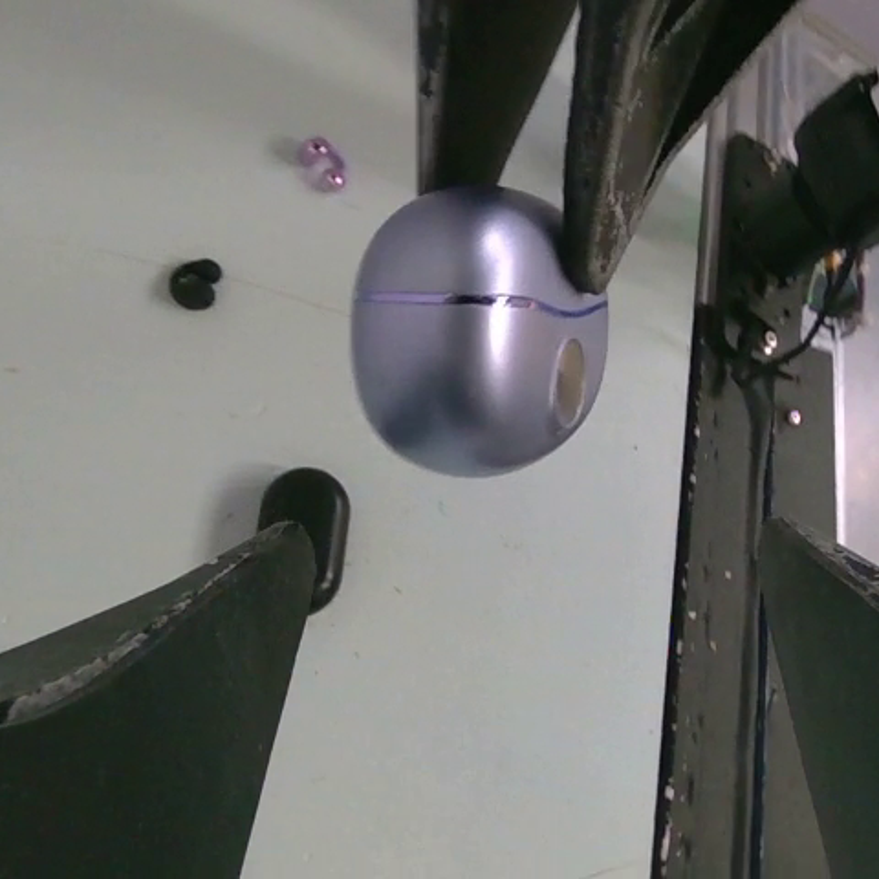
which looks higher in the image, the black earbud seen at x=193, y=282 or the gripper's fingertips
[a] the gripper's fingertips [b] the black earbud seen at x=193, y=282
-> b
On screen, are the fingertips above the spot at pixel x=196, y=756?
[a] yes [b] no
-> a
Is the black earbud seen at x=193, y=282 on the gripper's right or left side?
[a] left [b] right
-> a
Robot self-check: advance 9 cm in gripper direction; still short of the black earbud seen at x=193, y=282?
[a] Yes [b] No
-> a
